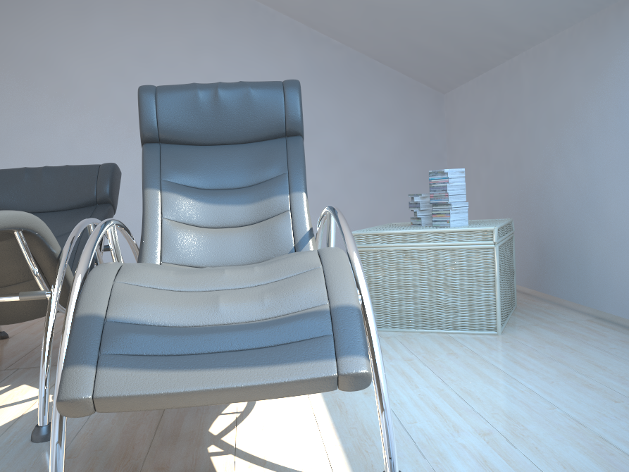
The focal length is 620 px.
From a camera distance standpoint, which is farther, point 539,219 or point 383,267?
point 539,219

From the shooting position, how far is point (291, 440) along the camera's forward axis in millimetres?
1806

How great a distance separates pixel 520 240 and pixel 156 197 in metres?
2.47

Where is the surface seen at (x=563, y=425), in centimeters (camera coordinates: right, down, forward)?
(72, 55, 180)

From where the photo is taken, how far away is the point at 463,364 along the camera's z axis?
248 centimetres

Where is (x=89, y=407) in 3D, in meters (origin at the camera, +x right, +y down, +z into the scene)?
(-0.44, 0.33, 1.21)

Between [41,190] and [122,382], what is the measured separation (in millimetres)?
2355

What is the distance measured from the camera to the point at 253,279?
5.41 feet

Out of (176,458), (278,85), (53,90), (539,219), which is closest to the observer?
(176,458)

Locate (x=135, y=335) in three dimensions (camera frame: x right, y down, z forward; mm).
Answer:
(-393, 219, 1373)

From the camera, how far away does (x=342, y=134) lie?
5271 millimetres

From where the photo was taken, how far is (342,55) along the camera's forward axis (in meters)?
5.23

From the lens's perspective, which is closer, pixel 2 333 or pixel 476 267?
pixel 476 267

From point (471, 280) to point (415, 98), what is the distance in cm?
273

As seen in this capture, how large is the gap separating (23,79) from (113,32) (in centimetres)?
80

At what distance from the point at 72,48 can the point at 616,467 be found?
15.9ft

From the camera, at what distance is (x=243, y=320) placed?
4.84 ft

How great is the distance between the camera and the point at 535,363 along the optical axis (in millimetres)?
2428

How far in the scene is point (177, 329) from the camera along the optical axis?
1428 millimetres

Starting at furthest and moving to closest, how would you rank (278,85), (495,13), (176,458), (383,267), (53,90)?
(53,90)
(495,13)
(383,267)
(278,85)
(176,458)

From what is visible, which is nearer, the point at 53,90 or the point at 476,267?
the point at 476,267

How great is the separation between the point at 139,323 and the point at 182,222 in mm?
1121

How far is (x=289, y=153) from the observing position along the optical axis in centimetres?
275
